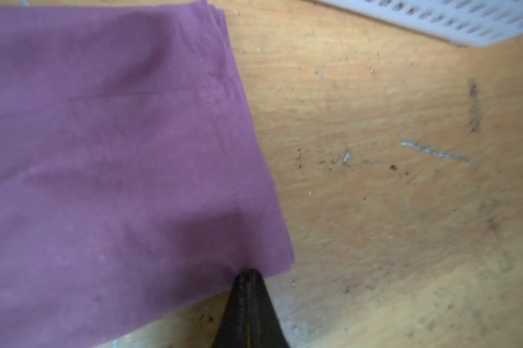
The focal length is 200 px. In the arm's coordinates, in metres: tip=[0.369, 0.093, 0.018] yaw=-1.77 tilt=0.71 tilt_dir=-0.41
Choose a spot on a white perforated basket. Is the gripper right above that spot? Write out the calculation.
White perforated basket: at (467, 15)
Where the gripper would land: (239, 280)
Offset right in the image ~ 0.146 m
Offset up in the image ~ 0.155 m
Image right, in the arm's axes = (cos(yaw), sin(yaw)) = (cos(-1.77), sin(-1.77)) = (-0.198, -0.980)
Image up, in the arm's axes = (-sin(yaw), cos(yaw)) = (0.980, -0.198)
Move = offset right * image right + offset up * image up = 0.146 * (-0.198, -0.980) + 0.155 * (0.980, -0.198) = (0.123, -0.174) m
New position = tip + move = (0.369, 0.093) + (0.123, -0.174) = (0.492, -0.081) m
Length of the move = sqrt(0.123**2 + (-0.174)**2) = 0.213 m
Lined up (within 0.02 m)? 0.213 >= 0.02, so no
